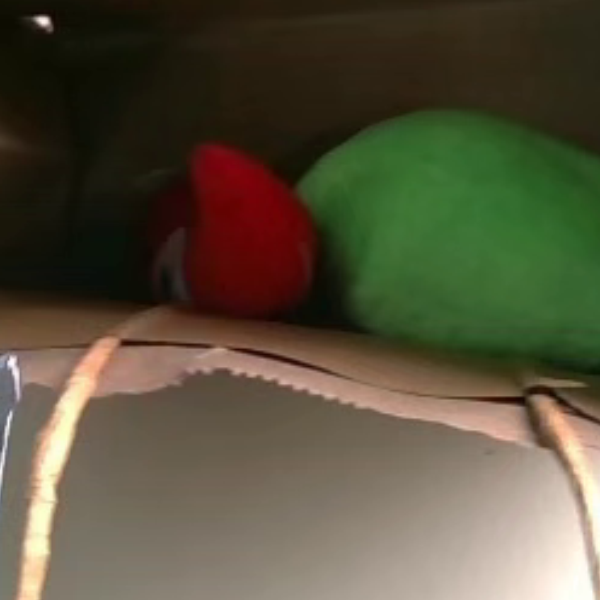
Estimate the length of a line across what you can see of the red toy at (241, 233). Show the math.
Actual size ≈ 4.1 cm
Edge pixels: (151, 218), (316, 246)
Size in pixels = √((316 - 151)² + (246 - 218)²) = 167 px
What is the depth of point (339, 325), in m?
0.22
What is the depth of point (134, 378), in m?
0.14
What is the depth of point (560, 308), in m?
0.21
